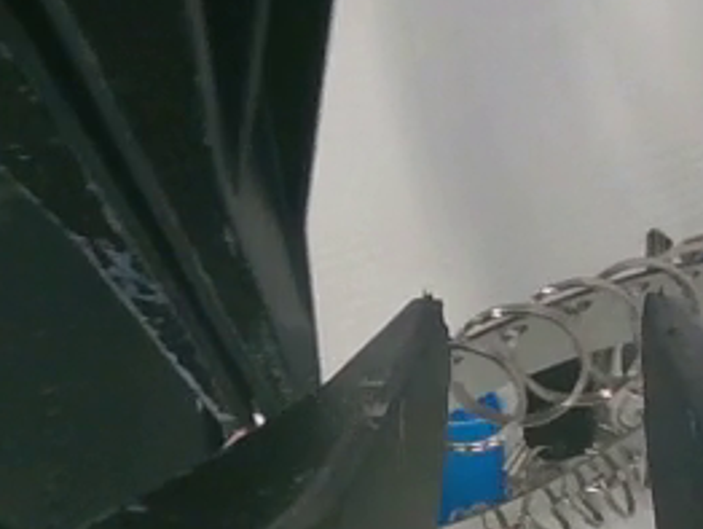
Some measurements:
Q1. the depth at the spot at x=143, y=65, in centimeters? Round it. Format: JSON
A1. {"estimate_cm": 13}

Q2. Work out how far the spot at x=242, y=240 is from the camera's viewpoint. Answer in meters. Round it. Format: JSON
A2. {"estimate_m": 0.14}

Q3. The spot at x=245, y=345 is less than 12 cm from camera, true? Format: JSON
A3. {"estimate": false}

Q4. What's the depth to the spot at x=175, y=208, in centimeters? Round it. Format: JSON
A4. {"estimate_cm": 14}

